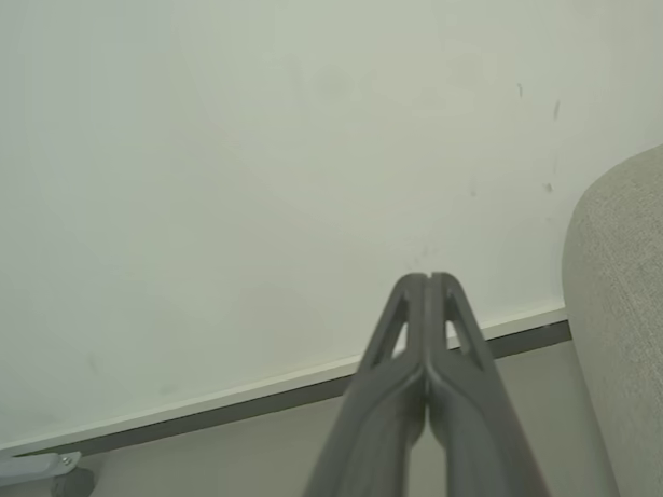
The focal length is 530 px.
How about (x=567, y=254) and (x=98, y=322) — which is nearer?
(x=567, y=254)

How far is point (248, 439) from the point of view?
0.905m

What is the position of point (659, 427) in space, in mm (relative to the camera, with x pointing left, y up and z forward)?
(-177, -98, 255)

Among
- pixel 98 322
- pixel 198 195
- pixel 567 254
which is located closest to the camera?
pixel 567 254

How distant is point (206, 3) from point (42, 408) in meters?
0.776

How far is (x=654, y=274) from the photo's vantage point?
1.015 feet

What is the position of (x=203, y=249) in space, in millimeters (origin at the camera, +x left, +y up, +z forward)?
(168, -2, 765)

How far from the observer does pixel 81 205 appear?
0.768 metres

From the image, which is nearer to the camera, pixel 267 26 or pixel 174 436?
pixel 267 26

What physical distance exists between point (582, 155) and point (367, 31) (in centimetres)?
27.6

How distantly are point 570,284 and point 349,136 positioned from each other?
1.020 ft

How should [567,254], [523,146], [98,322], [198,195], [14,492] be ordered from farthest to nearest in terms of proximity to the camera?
[14,492], [98,322], [198,195], [523,146], [567,254]

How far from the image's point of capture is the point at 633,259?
336mm

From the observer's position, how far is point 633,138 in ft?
1.809

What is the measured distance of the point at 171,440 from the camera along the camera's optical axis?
100.1 cm

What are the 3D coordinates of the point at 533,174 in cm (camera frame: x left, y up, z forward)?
(-23.8, 9.1, 60.2)

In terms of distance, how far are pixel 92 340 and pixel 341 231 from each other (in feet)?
1.511

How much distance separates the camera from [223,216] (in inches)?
28.71

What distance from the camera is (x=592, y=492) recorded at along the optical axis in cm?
53.1

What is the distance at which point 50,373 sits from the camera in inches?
38.01

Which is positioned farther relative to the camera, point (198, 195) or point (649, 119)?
point (198, 195)

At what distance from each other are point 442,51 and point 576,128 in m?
0.172

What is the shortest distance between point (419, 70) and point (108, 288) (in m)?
0.550
